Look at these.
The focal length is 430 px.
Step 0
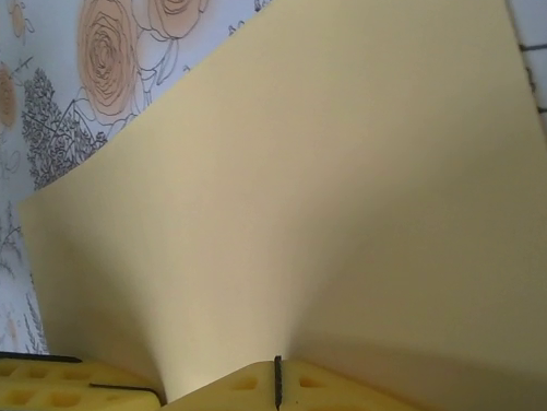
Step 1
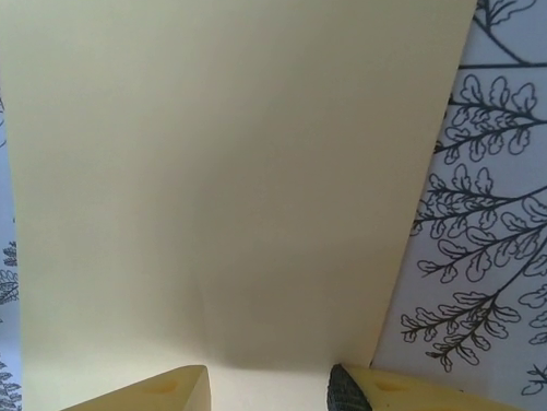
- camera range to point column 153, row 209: 0.093 meters
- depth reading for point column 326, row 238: 0.081 meters
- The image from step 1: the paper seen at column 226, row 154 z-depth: 0.083 meters
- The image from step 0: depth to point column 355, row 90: 0.074 meters
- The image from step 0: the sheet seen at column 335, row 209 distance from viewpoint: 0.081 meters
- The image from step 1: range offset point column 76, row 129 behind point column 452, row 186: 0.024 meters
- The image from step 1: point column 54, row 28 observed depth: 0.088 meters
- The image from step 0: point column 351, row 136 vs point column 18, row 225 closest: point column 351, row 136
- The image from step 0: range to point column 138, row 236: 0.133 meters
